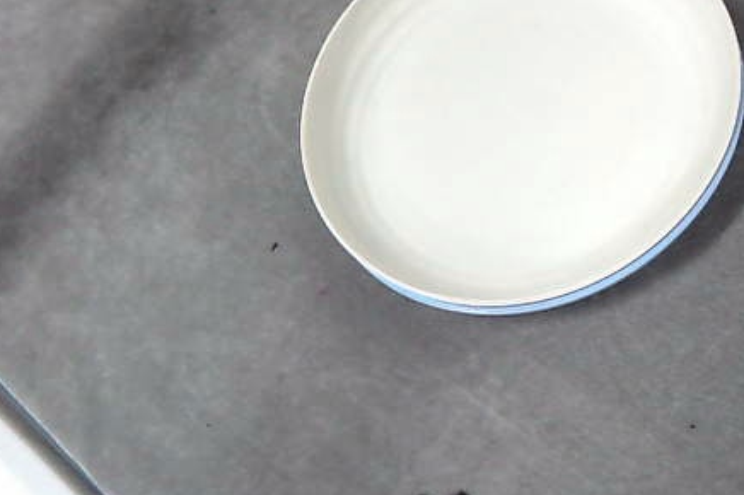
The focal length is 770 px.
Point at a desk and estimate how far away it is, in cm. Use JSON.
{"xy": [732, 490], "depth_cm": 29.8}
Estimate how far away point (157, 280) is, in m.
0.426
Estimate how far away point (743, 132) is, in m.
0.346
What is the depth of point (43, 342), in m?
0.438
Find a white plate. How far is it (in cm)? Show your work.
Location: (523, 110)
Endpoints: (301, 122), (741, 122)
Apparent size = 741 - 301 = 440 px
Real size ≈ 20.5 cm
Distance = focal length · real size / apparent size = 770 · 20.5 / 440 = 35.9 cm
